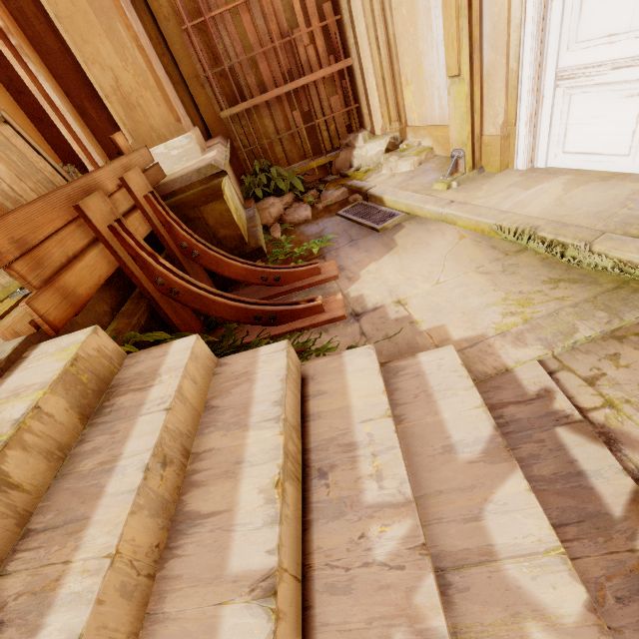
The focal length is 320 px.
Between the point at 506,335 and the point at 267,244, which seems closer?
the point at 506,335

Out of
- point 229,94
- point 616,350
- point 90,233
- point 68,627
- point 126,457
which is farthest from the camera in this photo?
point 229,94

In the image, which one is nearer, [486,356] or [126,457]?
[126,457]

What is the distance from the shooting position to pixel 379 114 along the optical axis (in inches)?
205

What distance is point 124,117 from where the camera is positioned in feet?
11.8

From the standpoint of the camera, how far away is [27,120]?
3639 mm

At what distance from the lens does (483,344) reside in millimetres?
2207

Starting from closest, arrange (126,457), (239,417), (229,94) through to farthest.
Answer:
(126,457) → (239,417) → (229,94)

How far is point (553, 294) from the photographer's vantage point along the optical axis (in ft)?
7.73

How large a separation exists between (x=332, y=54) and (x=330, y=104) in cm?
64

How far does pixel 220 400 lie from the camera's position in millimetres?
1697

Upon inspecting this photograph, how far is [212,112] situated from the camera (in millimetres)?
5207

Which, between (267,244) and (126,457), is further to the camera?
(267,244)

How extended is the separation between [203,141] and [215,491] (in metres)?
4.62

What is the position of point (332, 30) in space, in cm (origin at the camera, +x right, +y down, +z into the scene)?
(20, -430, 476)

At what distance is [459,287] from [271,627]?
2540mm

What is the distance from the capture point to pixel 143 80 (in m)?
3.45

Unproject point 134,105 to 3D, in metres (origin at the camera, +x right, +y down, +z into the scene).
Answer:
(-2.06, -2.38, 3.55)

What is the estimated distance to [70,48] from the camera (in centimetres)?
343

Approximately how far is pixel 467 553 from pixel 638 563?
668 millimetres

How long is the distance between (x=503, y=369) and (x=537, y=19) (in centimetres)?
324

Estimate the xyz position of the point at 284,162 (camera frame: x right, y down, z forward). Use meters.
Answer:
(-0.64, -2.84, 5.76)

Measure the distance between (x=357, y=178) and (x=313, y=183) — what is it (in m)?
1.12
